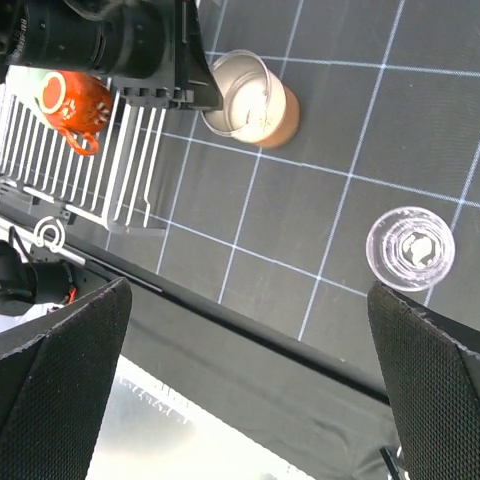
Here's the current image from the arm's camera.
In which direction, rightward or leftward from the camera, would a sideways sweep of the mug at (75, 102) bring it into contact with the cup? rightward
If the mug is nudged a bit to the right in the camera view, does the horizontal gap between it and the cup shrink? yes
